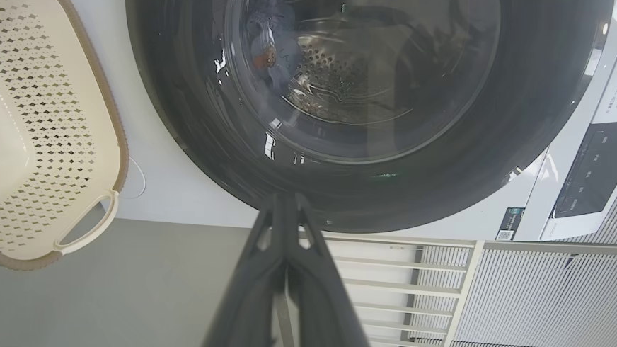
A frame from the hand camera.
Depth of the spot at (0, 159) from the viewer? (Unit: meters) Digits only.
0.415
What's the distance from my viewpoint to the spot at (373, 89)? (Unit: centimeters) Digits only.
41.3
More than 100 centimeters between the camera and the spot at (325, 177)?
no
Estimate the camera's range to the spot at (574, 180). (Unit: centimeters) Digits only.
44.2
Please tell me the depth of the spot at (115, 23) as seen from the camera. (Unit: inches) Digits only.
14.7
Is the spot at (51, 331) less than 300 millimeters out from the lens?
no
